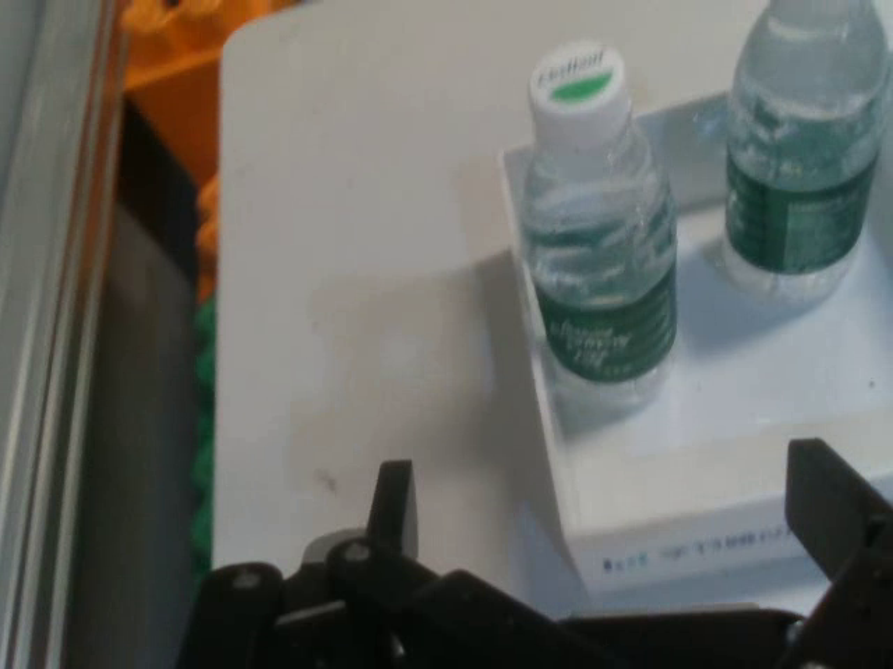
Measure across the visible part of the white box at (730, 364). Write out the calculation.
Actual size ≈ 21.4 cm
Edges: (687, 104), (763, 562)
Size in pixels = √((763 - 687)² + (562 - 104)²) = 464 px
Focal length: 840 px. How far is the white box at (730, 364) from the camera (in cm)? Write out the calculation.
Distance from the camera = focal length × actual size / size in pixels = 840 × 21.4 / 464 = 38.7 cm
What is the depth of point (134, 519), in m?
0.804
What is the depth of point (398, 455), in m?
0.430
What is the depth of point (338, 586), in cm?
12.1
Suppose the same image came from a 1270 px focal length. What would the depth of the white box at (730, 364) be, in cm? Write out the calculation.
Distance from the camera = focal length × actual size / size in pixels = 1270 × 21.4 / 464 = 58.6 cm
